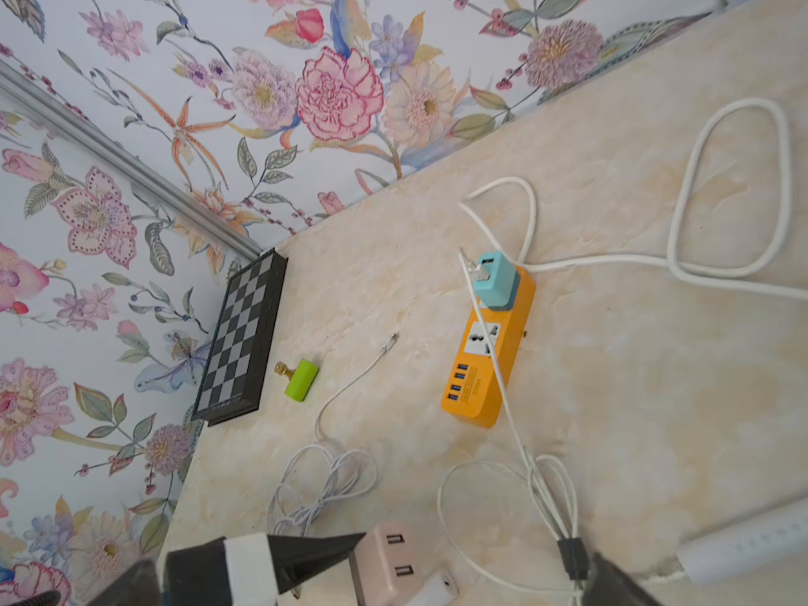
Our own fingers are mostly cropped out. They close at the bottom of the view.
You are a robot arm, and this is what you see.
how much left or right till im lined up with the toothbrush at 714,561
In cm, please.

right: 22.1 cm

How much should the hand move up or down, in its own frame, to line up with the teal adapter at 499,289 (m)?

down: 0.056 m

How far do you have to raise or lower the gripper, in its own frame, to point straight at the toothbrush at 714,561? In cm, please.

down: 15.4 cm

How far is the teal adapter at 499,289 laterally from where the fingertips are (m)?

right: 0.122 m

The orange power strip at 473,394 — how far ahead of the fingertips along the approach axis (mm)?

approximately 298 mm

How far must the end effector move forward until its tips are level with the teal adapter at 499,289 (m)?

approximately 0.342 m

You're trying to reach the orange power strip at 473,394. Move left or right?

right

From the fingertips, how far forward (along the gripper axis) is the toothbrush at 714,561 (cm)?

approximately 13.1 cm

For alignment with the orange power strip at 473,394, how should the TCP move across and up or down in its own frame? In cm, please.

right: 9.7 cm, then down: 14.2 cm

